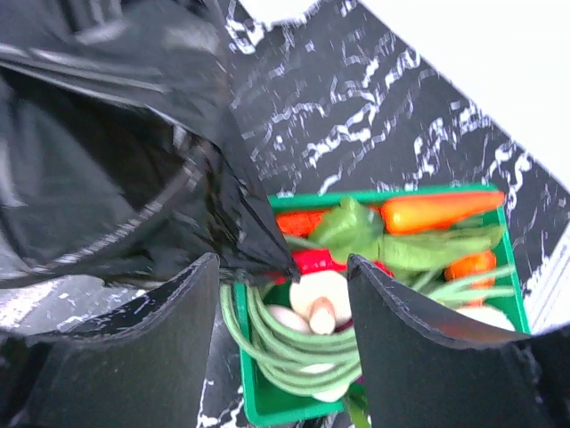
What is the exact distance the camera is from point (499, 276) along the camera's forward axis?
0.461 metres

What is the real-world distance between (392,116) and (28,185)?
1.613ft

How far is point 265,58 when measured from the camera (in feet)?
1.696

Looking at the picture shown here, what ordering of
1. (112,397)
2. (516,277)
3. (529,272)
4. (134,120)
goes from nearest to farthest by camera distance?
(112,397)
(134,120)
(516,277)
(529,272)

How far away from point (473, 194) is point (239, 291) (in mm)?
327

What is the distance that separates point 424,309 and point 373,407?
0.136 feet

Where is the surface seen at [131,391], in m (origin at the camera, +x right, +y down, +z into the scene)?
(-0.029, 0.032, 0.064)

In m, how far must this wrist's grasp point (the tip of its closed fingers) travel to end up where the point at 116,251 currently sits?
0.098

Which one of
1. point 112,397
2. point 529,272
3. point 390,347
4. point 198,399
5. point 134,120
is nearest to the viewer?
point 112,397

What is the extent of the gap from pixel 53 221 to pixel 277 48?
445 mm

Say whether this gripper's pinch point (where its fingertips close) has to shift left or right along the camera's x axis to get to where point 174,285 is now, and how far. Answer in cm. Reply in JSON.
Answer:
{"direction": "left", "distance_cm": 3.3}

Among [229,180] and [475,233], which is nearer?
[229,180]

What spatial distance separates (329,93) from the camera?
52.7 centimetres

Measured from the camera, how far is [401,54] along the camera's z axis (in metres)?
0.568

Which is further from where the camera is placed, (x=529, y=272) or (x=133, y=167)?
(x=529, y=272)

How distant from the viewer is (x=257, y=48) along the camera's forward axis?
0.517m

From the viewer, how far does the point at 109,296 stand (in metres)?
0.415

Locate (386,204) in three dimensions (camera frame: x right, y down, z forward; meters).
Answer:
(0.123, -0.016, 0.439)

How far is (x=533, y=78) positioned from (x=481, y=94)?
79 millimetres

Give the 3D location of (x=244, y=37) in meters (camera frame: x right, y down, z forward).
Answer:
(-0.066, -0.267, 0.516)

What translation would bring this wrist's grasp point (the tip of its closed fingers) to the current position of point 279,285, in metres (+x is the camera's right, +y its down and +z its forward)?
(-0.010, 0.066, 0.290)

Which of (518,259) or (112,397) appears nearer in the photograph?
(112,397)

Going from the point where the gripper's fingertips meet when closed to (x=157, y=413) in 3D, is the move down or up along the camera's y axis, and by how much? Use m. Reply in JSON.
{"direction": "down", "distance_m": 0.024}

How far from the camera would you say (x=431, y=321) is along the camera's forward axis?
3.01 inches

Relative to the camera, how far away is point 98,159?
0.197 meters

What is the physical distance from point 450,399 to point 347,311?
1.180ft

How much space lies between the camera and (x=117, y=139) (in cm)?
21.4
